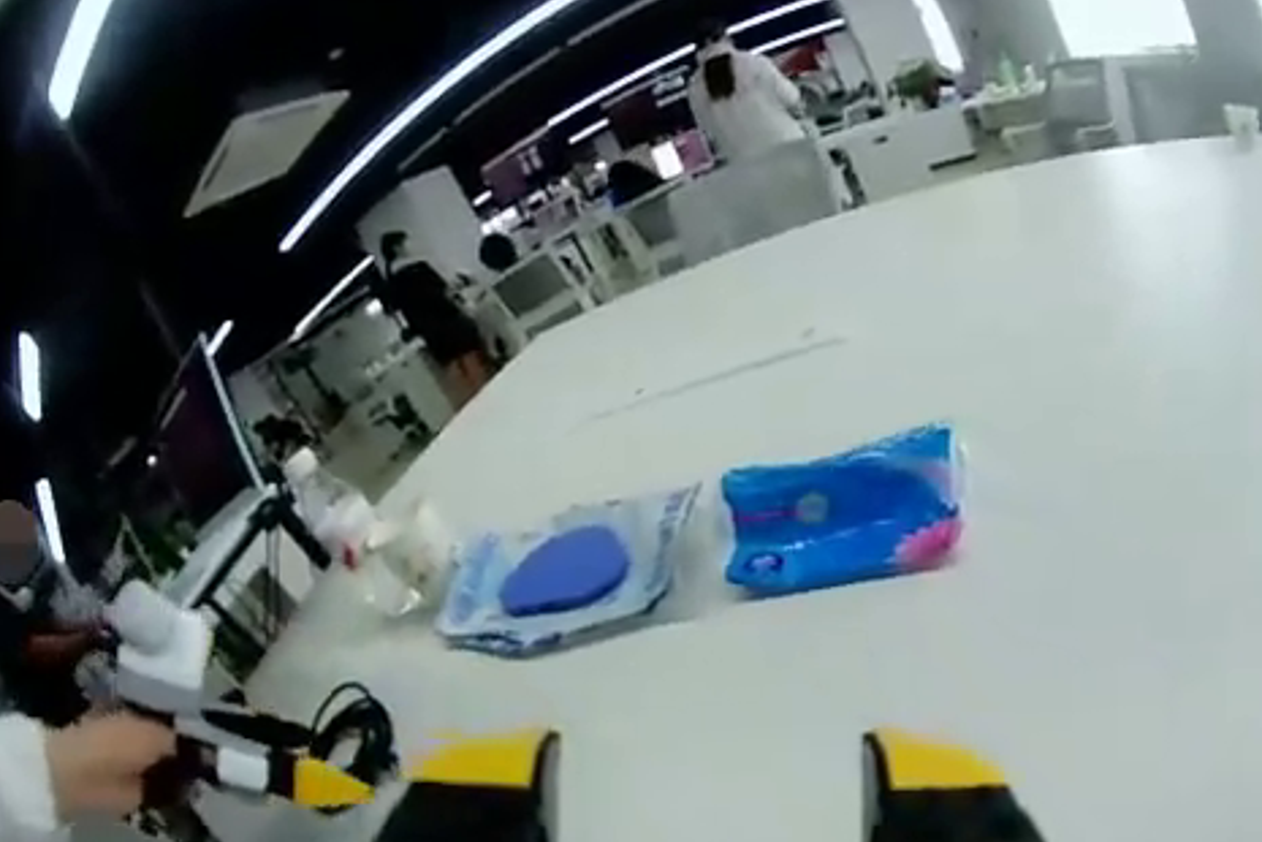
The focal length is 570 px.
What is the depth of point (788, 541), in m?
0.316
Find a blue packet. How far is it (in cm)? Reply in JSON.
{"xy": [842, 511], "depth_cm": 30.7}
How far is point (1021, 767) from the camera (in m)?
0.166
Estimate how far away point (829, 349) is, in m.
0.513
